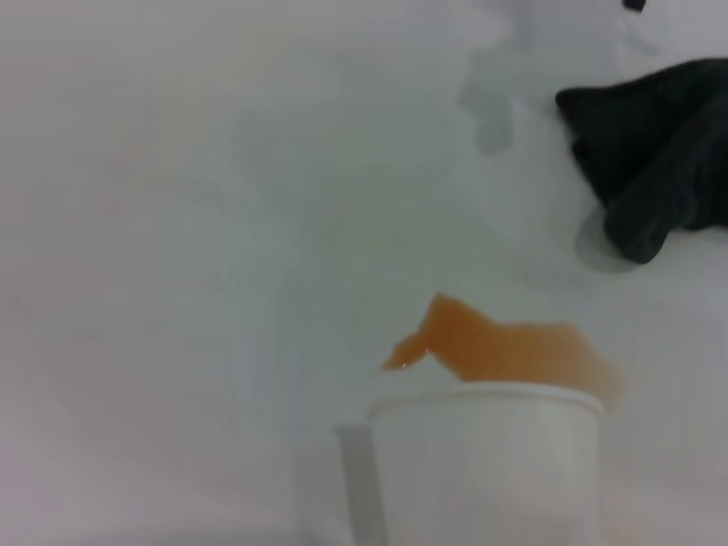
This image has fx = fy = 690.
The camera is separated from the rag @ <660, 188> by 28.4cm.
Looking through the camera, the point at <618, 298> is about 29.2cm away.
Measured from the camera, the point at <76, 498> is 24.4cm away.
The camera sees the point at <215, 509> at a depth of 24.4cm.
The distance between the camera and the point at <358, 336> comes out to 27.8cm.
